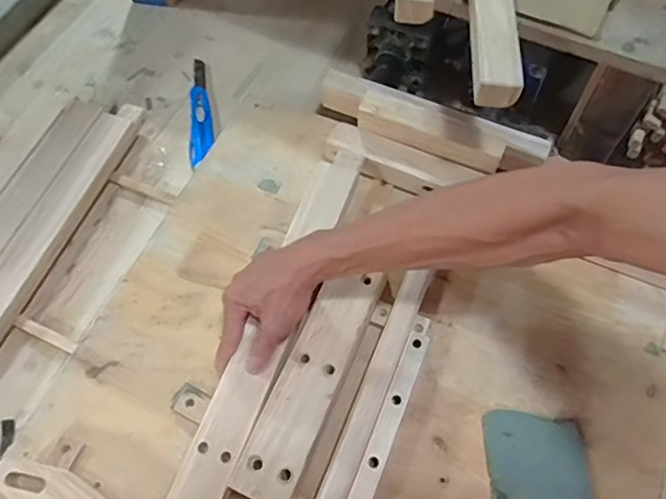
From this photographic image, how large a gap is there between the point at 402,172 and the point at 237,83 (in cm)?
32.1

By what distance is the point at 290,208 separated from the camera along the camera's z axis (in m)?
0.67

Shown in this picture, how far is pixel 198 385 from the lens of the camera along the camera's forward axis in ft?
1.95

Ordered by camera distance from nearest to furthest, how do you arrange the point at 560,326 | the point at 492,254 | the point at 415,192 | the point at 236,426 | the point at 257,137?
the point at 492,254
the point at 236,426
the point at 560,326
the point at 415,192
the point at 257,137

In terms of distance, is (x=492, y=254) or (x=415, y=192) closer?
(x=492, y=254)

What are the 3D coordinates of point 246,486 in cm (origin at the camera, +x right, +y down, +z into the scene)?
(-7.6, 20.8, 51.2)

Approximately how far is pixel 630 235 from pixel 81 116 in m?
0.68

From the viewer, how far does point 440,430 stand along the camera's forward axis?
55.7cm

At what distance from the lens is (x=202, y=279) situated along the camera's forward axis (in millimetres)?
639

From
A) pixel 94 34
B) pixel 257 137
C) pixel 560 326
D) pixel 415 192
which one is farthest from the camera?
pixel 94 34

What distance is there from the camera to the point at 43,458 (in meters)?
0.56

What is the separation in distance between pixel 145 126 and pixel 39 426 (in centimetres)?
40.2

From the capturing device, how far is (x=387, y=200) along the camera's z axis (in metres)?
0.67

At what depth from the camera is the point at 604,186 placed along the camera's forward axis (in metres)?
0.37

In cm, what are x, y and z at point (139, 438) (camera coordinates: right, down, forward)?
(-19.3, 18.7, 57.9)

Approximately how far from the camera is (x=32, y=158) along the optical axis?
0.71 m

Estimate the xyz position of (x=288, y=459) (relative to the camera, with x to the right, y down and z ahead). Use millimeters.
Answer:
(-39, 189, 521)

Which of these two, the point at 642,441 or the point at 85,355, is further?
the point at 85,355

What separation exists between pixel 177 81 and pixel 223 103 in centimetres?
7.8

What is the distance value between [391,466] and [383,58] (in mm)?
510

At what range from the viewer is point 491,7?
528 mm

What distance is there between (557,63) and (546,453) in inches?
18.31
